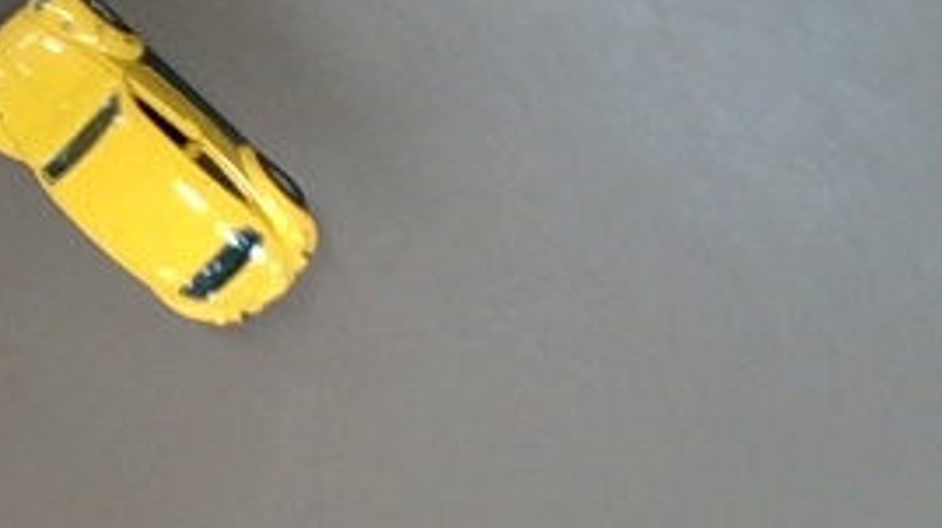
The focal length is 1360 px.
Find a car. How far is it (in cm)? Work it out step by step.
Position in the image: (64, 96)
Edge pixels: (81, 225), (198, 100)
Span in the image = √((198 - 81)² + (225 - 100)²) = 171 px
True span ≈ 4.4 cm
Distance from the camera = focal length × true span / span in the image = 1360 × 4.4 / 171 = 35.0 cm
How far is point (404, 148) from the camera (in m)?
0.371
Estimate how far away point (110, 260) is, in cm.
38.4
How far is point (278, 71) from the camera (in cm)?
37.1
